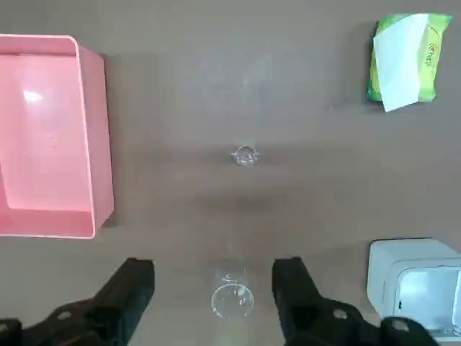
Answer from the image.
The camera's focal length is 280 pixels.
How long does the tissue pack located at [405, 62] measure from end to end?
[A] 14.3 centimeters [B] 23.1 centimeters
A
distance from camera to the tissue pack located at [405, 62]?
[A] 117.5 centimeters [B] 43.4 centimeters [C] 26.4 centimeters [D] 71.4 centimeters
B
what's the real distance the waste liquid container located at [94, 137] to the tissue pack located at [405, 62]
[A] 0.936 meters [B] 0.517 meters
B
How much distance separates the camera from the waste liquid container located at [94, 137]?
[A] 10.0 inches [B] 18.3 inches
B
